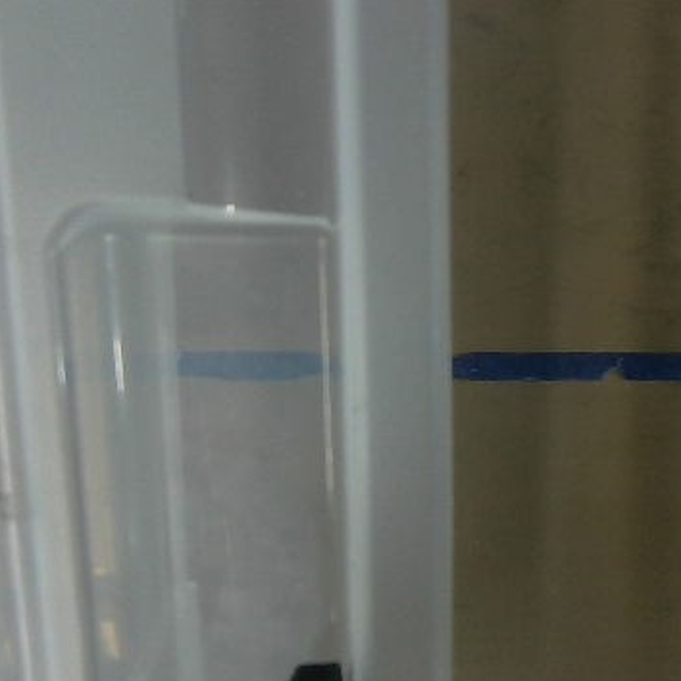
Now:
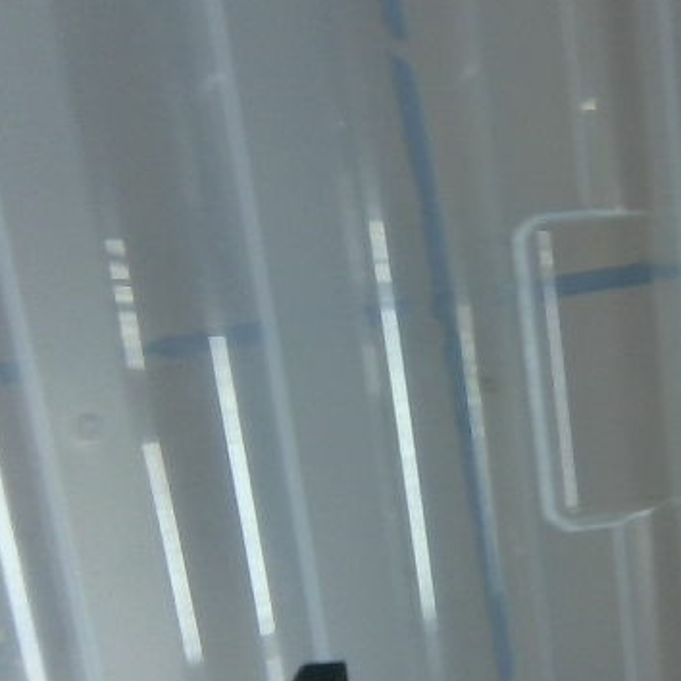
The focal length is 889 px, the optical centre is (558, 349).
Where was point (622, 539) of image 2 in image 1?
out of view
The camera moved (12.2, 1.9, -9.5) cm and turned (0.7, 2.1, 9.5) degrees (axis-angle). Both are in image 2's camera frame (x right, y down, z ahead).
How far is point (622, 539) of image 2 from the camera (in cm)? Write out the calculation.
Same point in image 1: out of view, so can't triangulate
Depth by eye ≈ 44.5 cm
